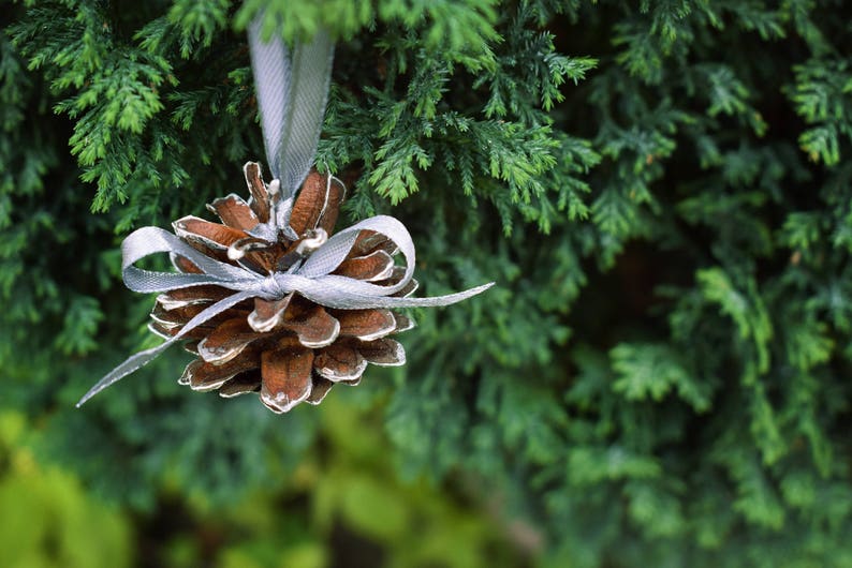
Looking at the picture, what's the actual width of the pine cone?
The pine cone: about 6.0cm.
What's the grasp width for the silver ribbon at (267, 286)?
I'd say 0.6cm.
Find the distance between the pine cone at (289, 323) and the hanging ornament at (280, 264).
Roughly 1.5cm.
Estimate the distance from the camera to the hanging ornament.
It's roughly 21.0cm from the lens.
